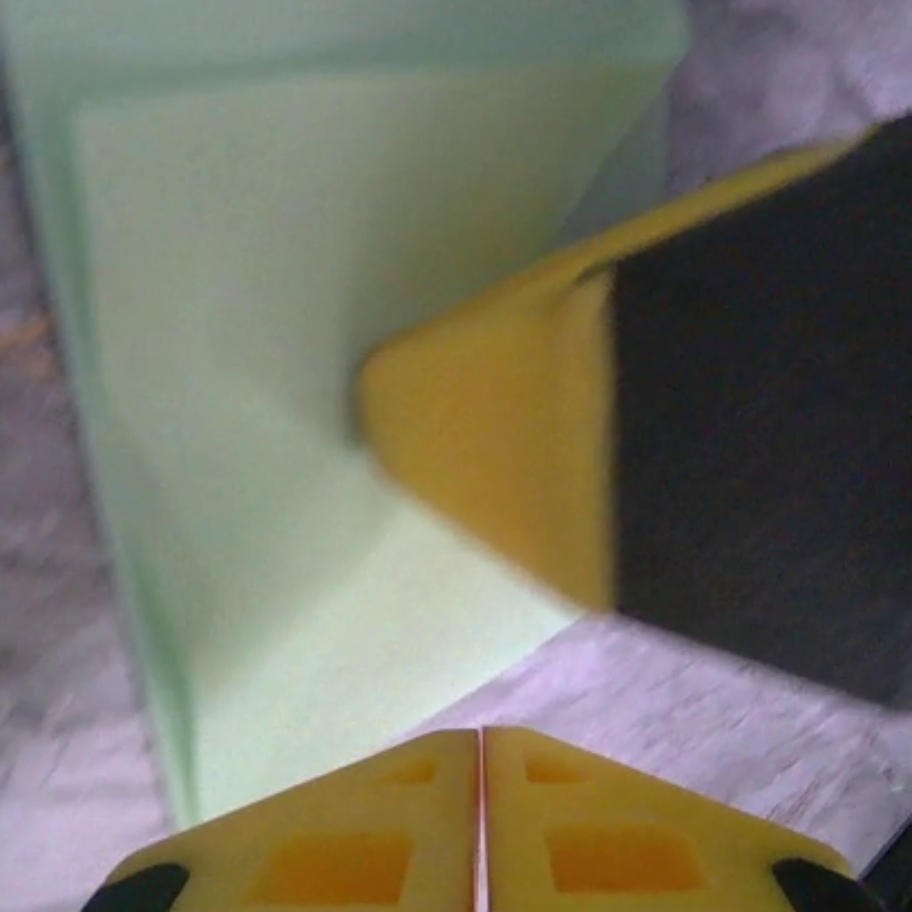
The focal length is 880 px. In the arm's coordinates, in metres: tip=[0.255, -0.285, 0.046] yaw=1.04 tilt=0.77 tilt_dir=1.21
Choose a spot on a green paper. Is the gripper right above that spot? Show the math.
Green paper: pixel (352, 110)
Going straight down, the gripper lands at: (298, 650)
Error right in the picture: about 0.011 m
Error up in the picture: about 0.067 m
Picture right, in the arm's axes = (cos(yaw), sin(yaw)) = (cos(1.04), sin(1.04)) = (0.506, 0.862)
Picture up, in the arm's axes = (-sin(yaw), cos(yaw)) = (-0.862, 0.506)
Move = error right * picture right + error up * picture up = 0.011 * (0.506, 0.862) + 0.067 * (-0.862, 0.506) = (-0.052, 0.043) m
Target = tip + move = (0.255, -0.285) + (-0.052, 0.043) = (0.203, -0.242) m
Distance to move = sqrt((-0.052)^2 + 0.043^2) = 0.067 m
Lined up (within 0.02 m)? 0.067 >= 0.02, so no
